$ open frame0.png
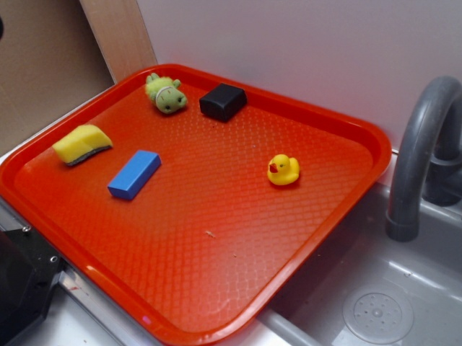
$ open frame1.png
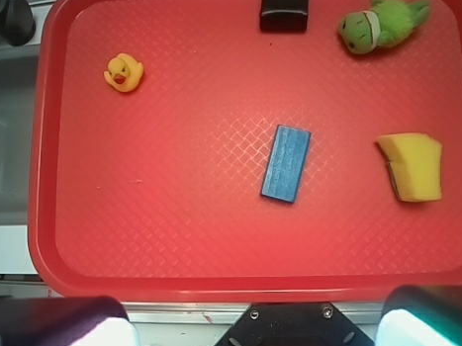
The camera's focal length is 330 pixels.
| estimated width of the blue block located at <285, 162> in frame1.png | 2.9 centimeters |
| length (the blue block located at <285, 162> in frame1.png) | 6.2 centimeters |
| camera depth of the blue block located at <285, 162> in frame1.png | 27.8 centimeters |
